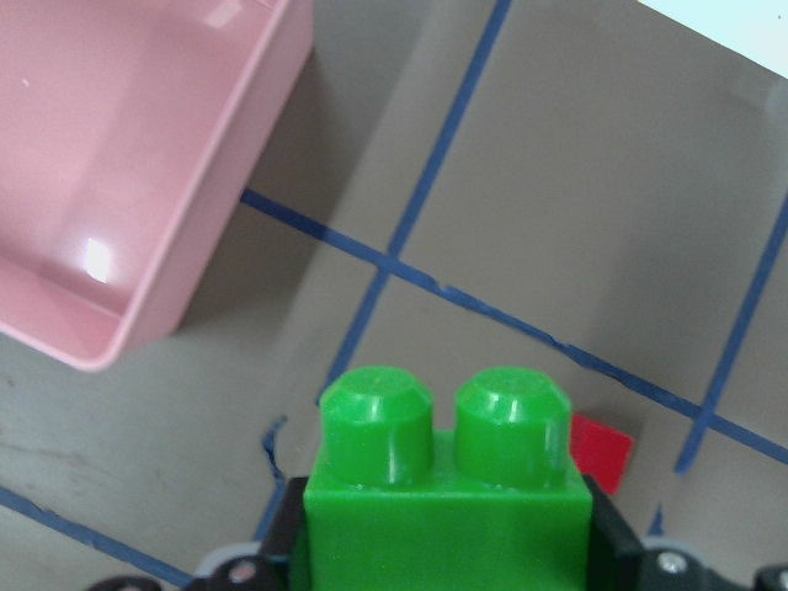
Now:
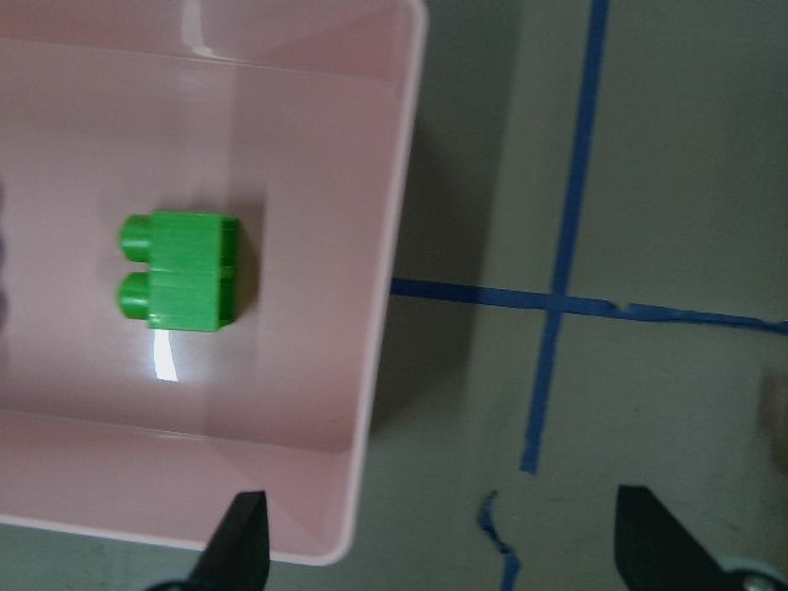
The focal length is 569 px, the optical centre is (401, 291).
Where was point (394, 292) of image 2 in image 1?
[254, 209]
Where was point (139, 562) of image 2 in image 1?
out of view
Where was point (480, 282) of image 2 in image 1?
[329, 223]
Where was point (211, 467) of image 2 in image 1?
[29, 295]
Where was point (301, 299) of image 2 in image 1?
[171, 188]
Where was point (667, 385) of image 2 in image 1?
[460, 366]
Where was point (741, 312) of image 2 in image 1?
[538, 322]
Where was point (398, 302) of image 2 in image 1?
[255, 219]
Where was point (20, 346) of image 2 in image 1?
out of view
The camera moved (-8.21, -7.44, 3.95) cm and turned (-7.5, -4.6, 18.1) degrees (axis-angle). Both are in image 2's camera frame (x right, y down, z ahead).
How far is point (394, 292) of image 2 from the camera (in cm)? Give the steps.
In image 1: (254, 209)
Lens distortion: small
Corrected for the turn = (254, 209) rotated by (7.5, 4.6, -18.1) degrees = (269, 178)
Parallax in x = 269 − 394 = -125 px
Pixels from centre = 269 − 401 = -132 px
Depth = (focal length × move right − pixels from centre × move ahead) / parallax = (569 × (-8.21) − (-132) × 3.95) / (-125) = (-4671.49 − (-521.4)) / (-125) = -4150.09 / (-125) = 33.2 cm
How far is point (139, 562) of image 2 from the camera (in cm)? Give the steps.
In image 1: out of view, so can't triangulate
Estimated depth ≈ 35.7 cm
